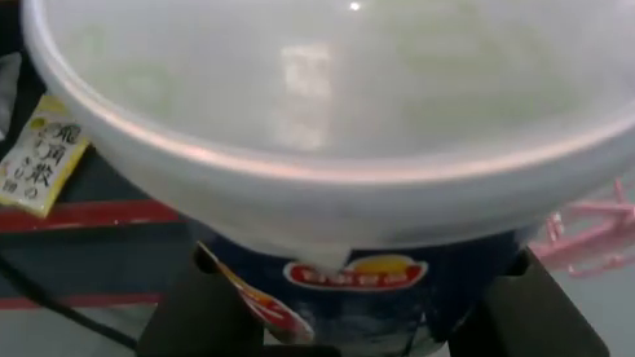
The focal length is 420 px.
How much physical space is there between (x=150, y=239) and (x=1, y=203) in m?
0.410

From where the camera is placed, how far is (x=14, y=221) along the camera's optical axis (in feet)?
2.112

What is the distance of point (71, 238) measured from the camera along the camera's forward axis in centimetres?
103.5

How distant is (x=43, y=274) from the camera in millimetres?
1007

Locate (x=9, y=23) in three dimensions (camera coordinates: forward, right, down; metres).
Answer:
(0.683, -0.507, -0.255)

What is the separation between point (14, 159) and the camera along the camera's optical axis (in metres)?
0.643

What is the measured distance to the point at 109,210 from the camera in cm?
63.2

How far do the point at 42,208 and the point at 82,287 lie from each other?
1.503ft

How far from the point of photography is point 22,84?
0.739 meters

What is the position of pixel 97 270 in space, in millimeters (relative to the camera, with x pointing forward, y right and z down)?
(997, -516, 217)

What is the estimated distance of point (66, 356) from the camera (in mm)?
1008

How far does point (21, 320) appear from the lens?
1.044 meters

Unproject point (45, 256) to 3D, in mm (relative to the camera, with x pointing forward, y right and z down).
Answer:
(1022, -656, 189)

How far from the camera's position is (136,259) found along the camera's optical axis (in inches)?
39.32
